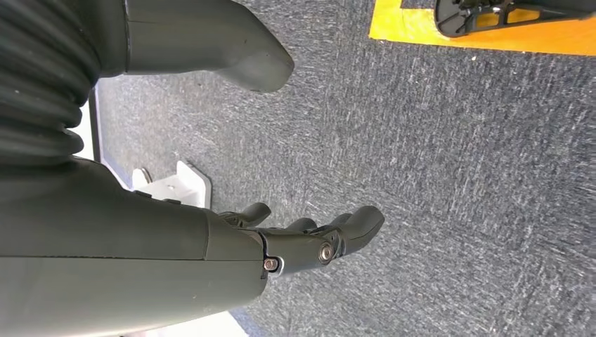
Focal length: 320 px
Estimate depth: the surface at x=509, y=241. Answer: 535 mm
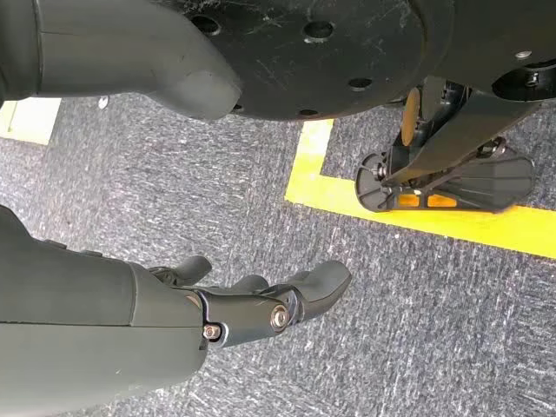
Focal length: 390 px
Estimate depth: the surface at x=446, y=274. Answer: 585 mm
